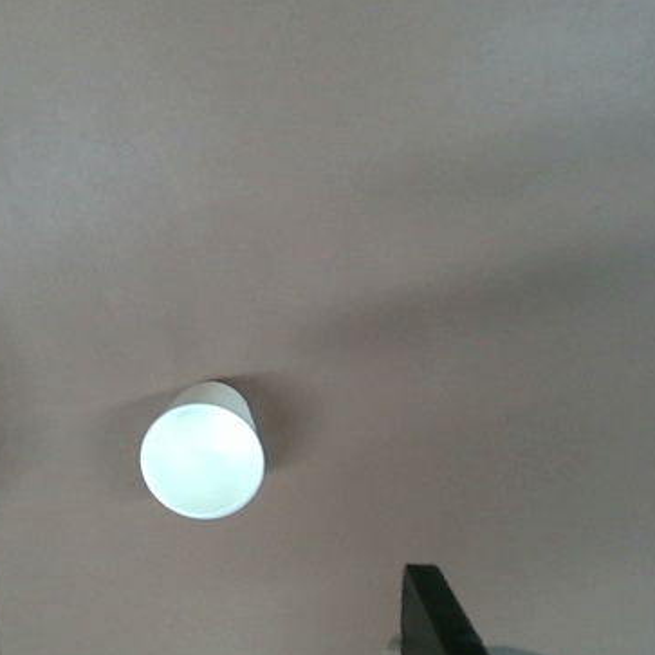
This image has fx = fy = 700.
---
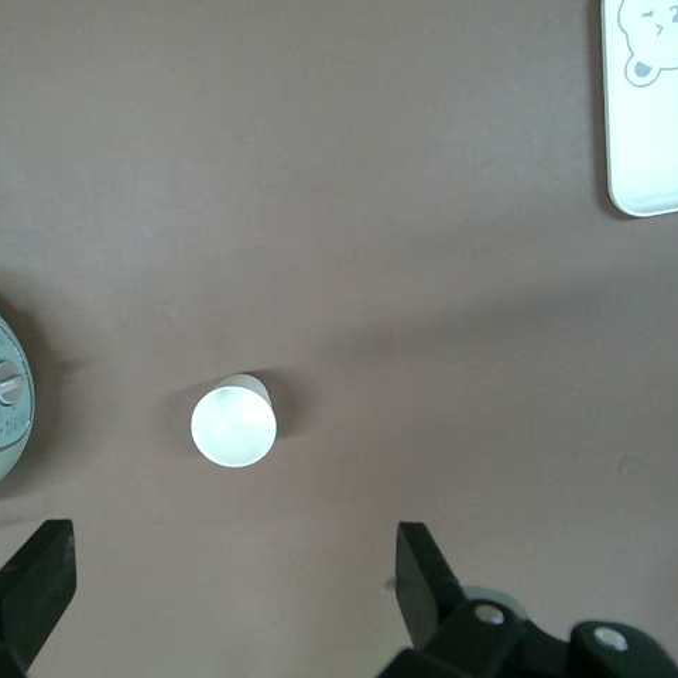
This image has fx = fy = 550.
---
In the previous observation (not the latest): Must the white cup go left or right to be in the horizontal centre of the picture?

right

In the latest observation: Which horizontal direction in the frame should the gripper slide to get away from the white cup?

right

